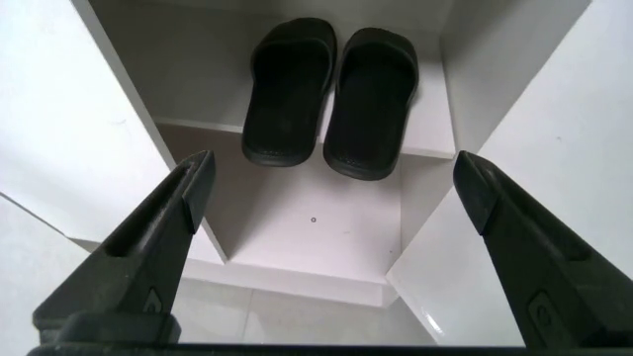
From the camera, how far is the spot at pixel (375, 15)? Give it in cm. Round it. About 40 cm from the camera.
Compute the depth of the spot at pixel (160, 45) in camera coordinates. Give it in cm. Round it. The spot at pixel (160, 45) sits about 38 cm away.
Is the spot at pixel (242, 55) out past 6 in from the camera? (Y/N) Y.
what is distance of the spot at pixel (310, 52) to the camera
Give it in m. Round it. Somewhere near 0.33 m.
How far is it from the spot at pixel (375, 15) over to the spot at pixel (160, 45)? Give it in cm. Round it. Just about 26 cm.
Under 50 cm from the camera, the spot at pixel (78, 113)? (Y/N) Y.
